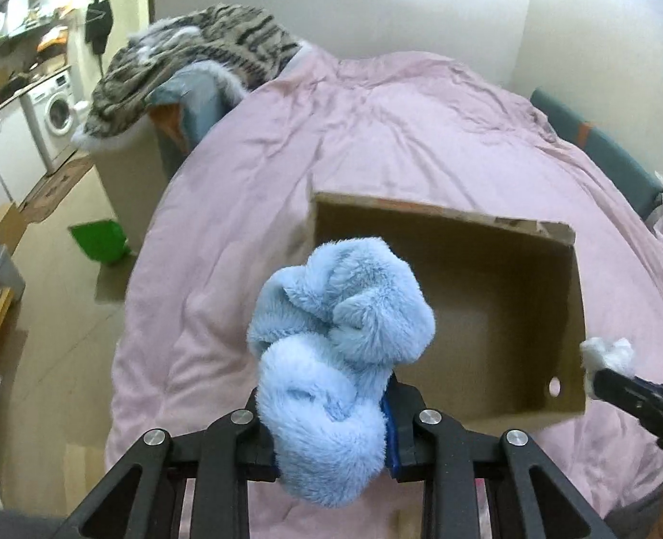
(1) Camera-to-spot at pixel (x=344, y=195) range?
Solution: 9.2 inches
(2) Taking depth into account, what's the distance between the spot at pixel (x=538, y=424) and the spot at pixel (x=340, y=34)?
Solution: 68.2 inches
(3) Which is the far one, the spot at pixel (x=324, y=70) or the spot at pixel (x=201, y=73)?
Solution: the spot at pixel (x=324, y=70)
